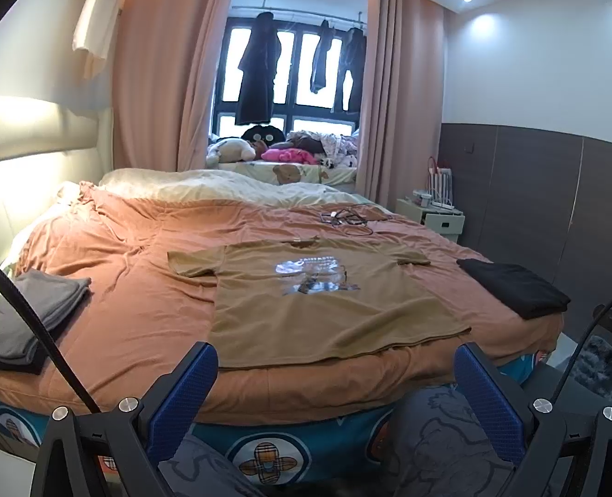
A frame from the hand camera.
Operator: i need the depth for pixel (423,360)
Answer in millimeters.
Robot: 440
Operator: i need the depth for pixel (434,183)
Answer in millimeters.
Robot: 2047
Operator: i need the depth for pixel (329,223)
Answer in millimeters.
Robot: 1237
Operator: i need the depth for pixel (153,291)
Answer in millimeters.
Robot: 611
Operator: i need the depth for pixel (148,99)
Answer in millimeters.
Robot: 1438
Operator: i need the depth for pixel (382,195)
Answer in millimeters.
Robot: 2104
